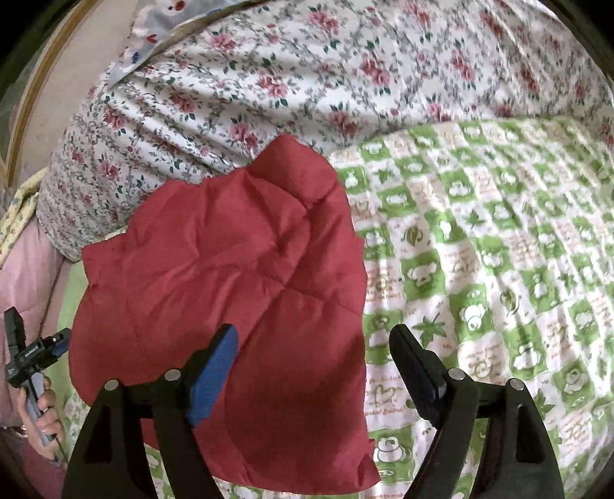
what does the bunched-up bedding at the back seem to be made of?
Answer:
it looks like soft printed fabric, maybe cotton.
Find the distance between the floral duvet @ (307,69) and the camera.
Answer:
9.6 inches
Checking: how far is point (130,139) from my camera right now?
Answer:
10.5 inches
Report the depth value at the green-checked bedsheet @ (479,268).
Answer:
6.6 inches
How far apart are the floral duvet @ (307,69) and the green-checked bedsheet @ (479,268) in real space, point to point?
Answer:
12.6 inches
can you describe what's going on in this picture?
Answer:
a crumpled dark red piece of fabric is spread out on a bed, with patterned bedding under and behind it. two black gripper jaws reach in from the bottom of the view. at the left edge, a hand is holding another black gripper-like device near the red fabric.
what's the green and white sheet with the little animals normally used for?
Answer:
covering a mattress
